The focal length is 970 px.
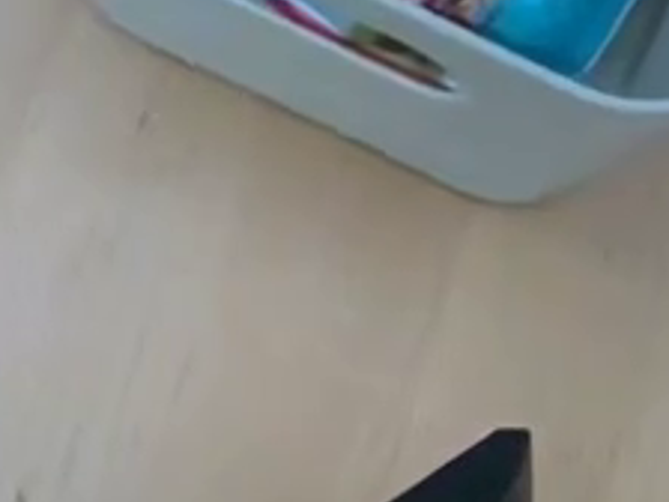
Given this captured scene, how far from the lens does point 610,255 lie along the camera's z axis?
8.64 inches

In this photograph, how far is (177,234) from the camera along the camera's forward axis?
0.21 meters

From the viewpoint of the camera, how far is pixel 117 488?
7.85 inches

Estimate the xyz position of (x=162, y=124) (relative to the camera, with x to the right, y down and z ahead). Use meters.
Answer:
(-0.034, -0.026, 0.221)

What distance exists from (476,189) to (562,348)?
4.0 cm

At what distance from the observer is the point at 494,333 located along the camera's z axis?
21.2 centimetres

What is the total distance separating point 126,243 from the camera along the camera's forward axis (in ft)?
0.70

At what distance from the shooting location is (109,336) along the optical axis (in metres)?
0.21

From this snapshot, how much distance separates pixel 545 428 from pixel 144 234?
0.304ft

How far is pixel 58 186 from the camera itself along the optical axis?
21.6 cm

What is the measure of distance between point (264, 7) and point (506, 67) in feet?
0.16

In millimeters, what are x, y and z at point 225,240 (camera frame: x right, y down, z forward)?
(-21, -2, 215)

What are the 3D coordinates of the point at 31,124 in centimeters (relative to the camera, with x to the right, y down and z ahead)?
(-5.9, -2.5, 21.9)

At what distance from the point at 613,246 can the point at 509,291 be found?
0.03m

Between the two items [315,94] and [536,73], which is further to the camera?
[315,94]

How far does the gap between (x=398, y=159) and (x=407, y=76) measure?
41 mm

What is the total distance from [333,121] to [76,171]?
5.2 cm

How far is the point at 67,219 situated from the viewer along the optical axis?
0.21 meters

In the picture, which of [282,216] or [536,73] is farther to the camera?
[282,216]

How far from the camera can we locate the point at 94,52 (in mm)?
224
